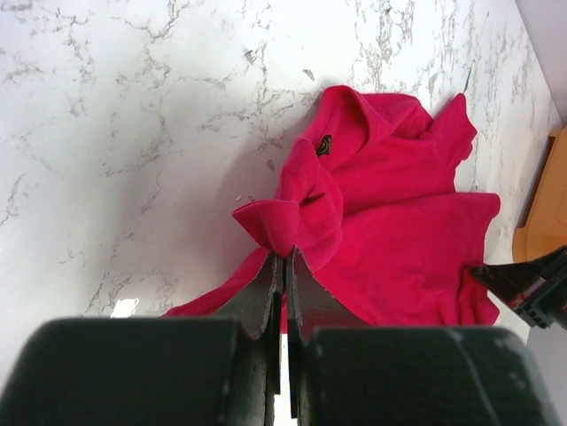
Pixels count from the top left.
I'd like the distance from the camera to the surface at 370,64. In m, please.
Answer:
0.357m
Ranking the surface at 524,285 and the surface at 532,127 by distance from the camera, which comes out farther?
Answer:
the surface at 532,127
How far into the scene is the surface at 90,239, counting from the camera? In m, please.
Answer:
0.211m
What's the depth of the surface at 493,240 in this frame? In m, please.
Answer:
0.581m
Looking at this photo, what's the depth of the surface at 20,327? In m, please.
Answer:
0.193m
